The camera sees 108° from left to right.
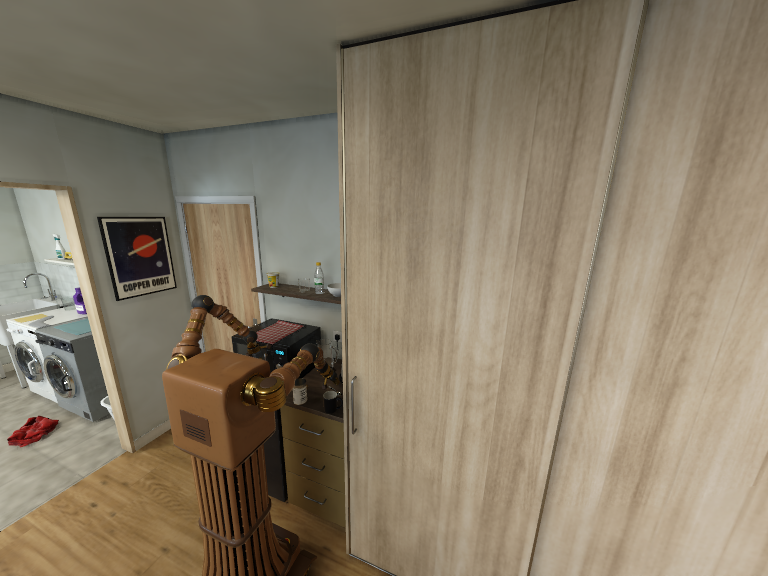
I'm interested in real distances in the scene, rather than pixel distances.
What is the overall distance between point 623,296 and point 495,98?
2.532 ft

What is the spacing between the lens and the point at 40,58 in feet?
3.885

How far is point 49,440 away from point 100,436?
1.293 ft

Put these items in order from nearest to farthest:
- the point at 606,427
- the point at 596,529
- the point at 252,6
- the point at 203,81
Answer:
1. the point at 252,6
2. the point at 606,427
3. the point at 596,529
4. the point at 203,81

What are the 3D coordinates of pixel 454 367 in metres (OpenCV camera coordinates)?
(0.292, 0.329, 1.166)

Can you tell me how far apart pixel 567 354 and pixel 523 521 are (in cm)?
80.0

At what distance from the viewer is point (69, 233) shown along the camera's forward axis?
75.89 inches

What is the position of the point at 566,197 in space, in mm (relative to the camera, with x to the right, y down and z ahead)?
(581, -288, 897)

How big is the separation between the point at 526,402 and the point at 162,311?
283.8cm

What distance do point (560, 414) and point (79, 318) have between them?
4309 mm

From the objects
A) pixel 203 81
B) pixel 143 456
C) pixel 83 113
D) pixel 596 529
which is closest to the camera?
pixel 596 529

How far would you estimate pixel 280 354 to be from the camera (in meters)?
1.816

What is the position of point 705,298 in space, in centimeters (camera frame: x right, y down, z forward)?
(98.2, 3.2, 86.1)

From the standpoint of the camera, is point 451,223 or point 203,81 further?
point 203,81

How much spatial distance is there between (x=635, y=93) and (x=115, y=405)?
355.1 cm

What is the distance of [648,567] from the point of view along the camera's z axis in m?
1.106

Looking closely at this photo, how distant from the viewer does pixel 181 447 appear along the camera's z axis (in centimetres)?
112.6

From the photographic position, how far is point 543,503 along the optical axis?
3.799 ft

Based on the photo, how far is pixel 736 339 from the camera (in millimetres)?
857

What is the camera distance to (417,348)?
1.207 meters

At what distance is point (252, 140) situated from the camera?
2024 mm

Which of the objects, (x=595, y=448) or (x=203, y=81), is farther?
(x=203, y=81)

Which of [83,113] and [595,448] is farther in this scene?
[83,113]
